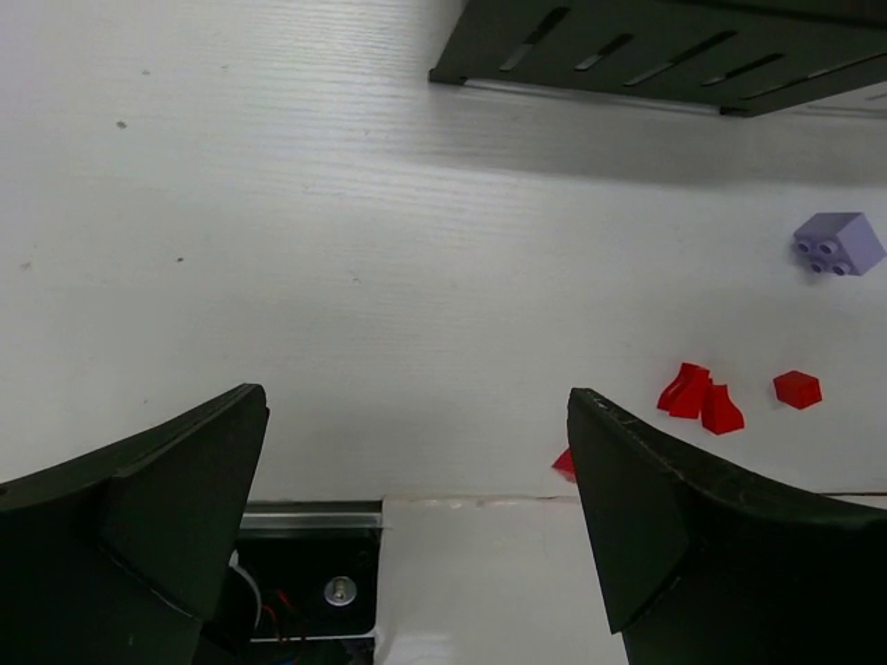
<question>Relative to the purple lego near (839, 243), is a rightward gripper move in the camera view a move away from or toward it?</question>
<answer>Toward</answer>
<question>To grab the red lego near (798, 388), should the gripper move toward the right or left side of the image?</question>
<answer>Right</answer>
